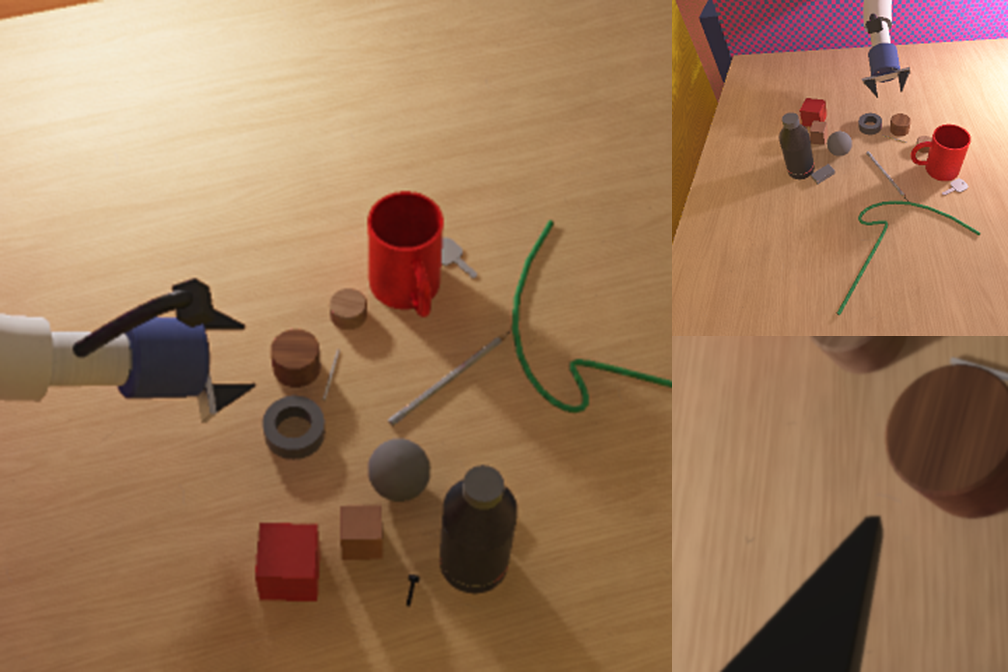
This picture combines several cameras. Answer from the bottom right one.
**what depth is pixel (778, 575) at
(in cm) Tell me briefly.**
The camera is separated from pixel (778, 575) by 23.5cm.

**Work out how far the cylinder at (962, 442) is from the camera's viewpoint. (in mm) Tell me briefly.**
Relative to the camera, the cylinder at (962, 442) sits at a depth of 179mm.

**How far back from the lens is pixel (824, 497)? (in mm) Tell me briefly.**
Along the camera's viewing axis, pixel (824, 497) is 235mm out.

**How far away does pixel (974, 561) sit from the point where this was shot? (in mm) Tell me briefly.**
In camera coordinates, pixel (974, 561) has a depth of 201mm.

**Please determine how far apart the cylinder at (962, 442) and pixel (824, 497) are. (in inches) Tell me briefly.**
The estimated distance from pixel (824, 497) to the cylinder at (962, 442) is 2.8in.

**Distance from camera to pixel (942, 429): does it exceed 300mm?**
No

